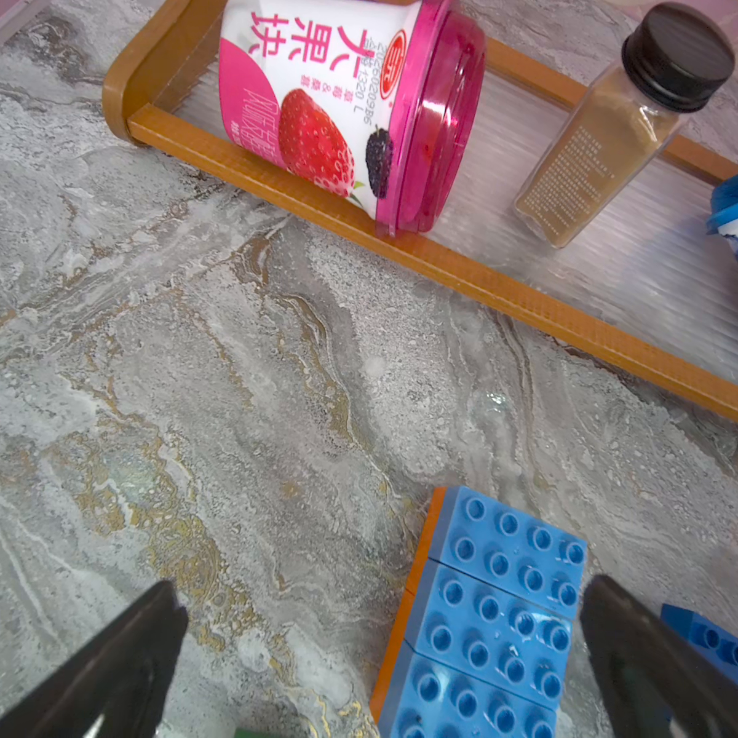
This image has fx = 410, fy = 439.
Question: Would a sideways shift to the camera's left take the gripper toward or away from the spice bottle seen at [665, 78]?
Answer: Away from

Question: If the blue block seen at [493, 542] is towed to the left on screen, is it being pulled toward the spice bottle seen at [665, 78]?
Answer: No

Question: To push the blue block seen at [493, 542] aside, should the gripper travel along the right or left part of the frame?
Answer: Right

